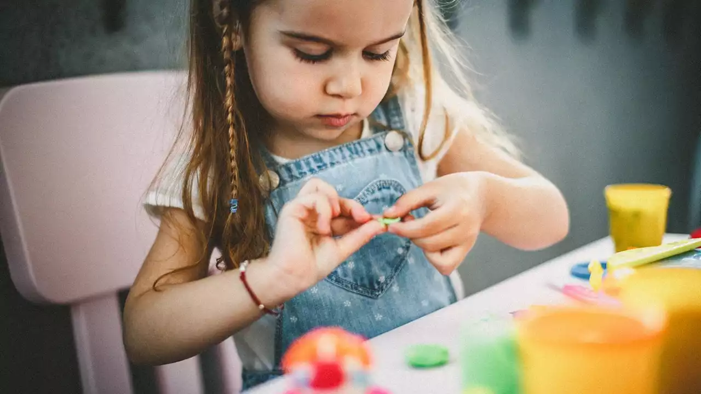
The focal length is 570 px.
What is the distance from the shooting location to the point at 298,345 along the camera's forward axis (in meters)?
0.33

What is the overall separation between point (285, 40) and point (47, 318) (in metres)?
0.33

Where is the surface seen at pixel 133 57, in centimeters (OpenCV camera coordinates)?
(-21, -13, 54)

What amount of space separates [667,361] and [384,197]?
1.36 ft

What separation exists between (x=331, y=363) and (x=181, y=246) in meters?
0.32

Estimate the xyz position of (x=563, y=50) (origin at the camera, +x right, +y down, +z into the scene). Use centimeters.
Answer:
(41, -28, 108)

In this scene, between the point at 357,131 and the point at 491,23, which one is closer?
the point at 357,131

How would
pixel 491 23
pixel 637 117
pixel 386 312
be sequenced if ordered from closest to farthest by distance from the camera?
1. pixel 386 312
2. pixel 491 23
3. pixel 637 117

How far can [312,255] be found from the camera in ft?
1.69

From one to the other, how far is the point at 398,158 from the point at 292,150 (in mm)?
144

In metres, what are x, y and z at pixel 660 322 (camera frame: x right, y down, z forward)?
(0.15, 0.06, 0.27)

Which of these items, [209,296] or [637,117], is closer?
[209,296]

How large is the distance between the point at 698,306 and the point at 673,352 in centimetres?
3

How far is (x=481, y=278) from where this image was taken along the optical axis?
3.47 ft

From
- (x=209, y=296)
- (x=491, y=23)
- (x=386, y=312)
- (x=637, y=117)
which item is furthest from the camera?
(x=637, y=117)

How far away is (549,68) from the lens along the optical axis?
1.06 metres

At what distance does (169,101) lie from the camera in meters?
0.58

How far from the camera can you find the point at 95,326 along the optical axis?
549mm

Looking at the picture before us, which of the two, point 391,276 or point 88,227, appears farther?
point 391,276

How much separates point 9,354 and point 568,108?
998 millimetres

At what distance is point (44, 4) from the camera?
18.6 inches

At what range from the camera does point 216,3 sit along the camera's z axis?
55 cm

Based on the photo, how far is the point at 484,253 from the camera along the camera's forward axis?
105cm
